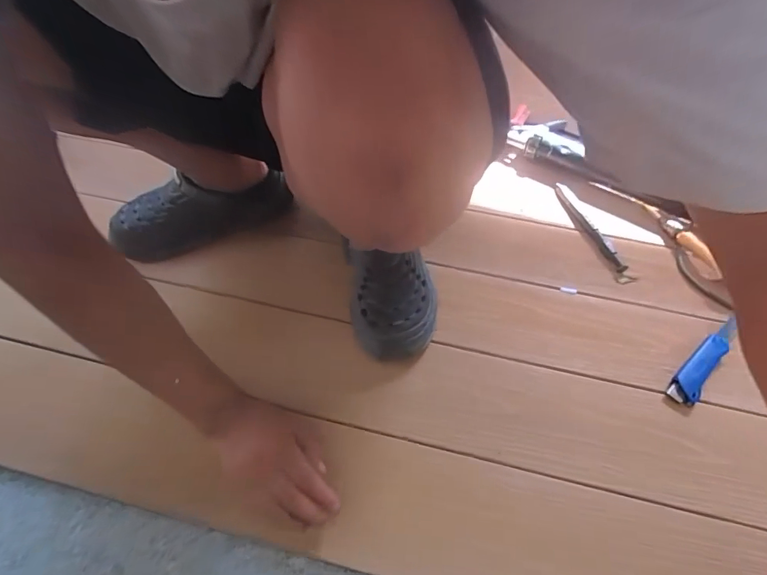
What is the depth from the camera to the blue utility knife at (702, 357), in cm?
57.3
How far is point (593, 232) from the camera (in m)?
0.705
